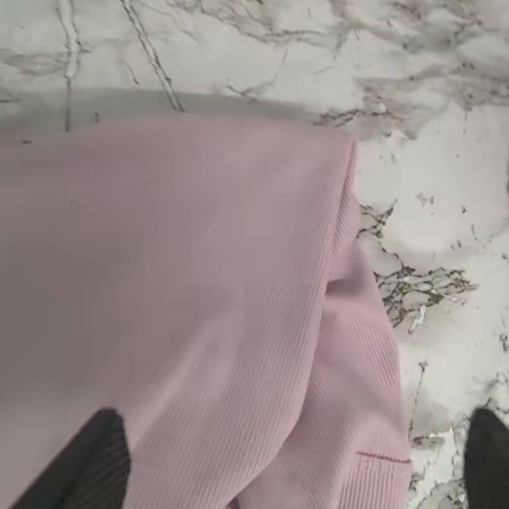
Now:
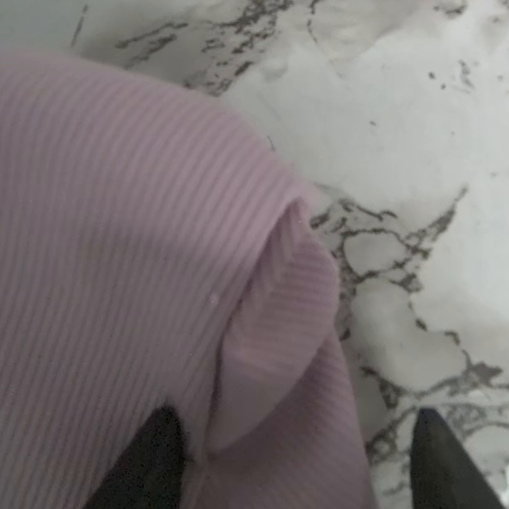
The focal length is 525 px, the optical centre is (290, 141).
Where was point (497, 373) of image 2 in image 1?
[414, 270]
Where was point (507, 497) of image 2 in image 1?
[421, 320]
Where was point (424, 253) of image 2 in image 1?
[383, 223]
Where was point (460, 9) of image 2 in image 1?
[389, 134]
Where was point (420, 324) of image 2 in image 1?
[383, 250]
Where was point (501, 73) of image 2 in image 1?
[406, 159]
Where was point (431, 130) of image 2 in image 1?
[382, 177]
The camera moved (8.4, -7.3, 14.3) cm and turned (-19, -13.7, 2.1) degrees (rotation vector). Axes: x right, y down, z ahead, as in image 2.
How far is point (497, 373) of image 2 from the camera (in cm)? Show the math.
In image 1: (414, 270)
Lens distortion: small, but non-square pixels can throw off triangulation
Estimated depth ≈ 10.8 cm
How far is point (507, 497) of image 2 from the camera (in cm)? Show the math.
In image 1: (421, 320)
Lens distortion: small, but non-square pixels can throw off triangulation
Estimated depth ≈ 10.5 cm
